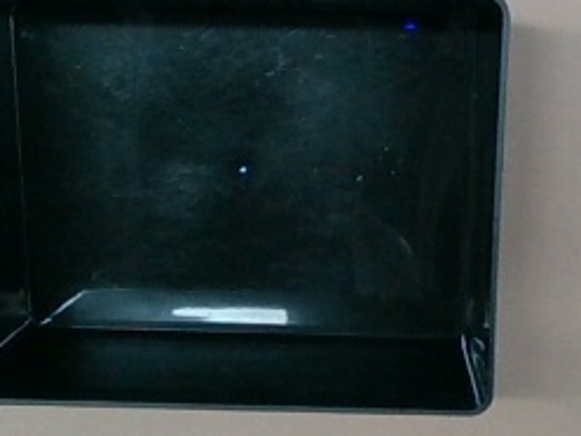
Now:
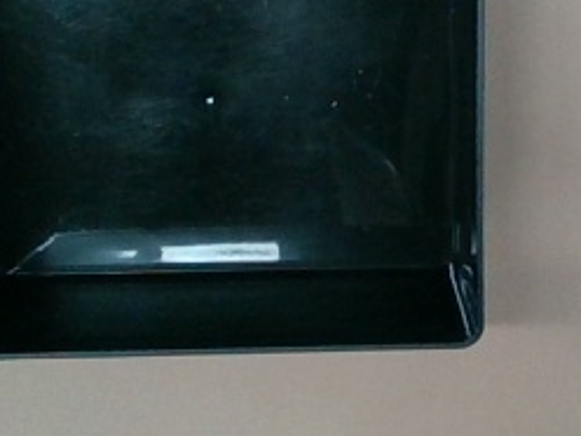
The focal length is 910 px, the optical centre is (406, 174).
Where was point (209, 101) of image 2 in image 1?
[242, 171]
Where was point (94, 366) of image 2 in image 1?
[115, 419]
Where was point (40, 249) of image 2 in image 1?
[72, 302]
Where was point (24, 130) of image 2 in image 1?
[67, 189]
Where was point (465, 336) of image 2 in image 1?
[474, 405]
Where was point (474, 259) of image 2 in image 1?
[486, 332]
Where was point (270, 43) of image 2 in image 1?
[302, 119]
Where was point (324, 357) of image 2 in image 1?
[336, 421]
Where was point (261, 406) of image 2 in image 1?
out of view
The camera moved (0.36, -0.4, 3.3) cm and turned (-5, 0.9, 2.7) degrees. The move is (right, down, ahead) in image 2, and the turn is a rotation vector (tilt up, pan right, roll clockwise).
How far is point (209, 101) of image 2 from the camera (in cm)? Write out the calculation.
In image 1: (242, 171)
Lens distortion: small
Without the rotation = (242, 171) rotated by (5, -0.9, -2.7) degrees = (225, 99)
Parallax in x = 225 - 209 = 16 px
Pixels from centre = 225 - 406 = -181 px
Depth = (focal length · move right - pixels from centre · move ahead) / parallax = (910 · 0.36 - (-181) · 3.3) / 16 = (327.6 - (-597.3)) / 16 = 924.9 / 16 = 57.8 cm
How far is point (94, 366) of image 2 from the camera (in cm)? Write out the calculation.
In image 1: (115, 419)
Lens distortion: small
Without the rotation = (115, 419) rotated by (5, -0.9, -2.7) degrees = (115, 350)
Parallax in x = 115 - 94 = 21 px
Pixels from centre = 115 - 406 = -291 px
Depth = (focal length · move right - pixels from centre · move ahead) / parallax = (910 · 0.36 - (-291) · 3.3) / 21 = (327.6 - (-960.3)) / 21 = 1287.9 / 21 = 61.3 cm
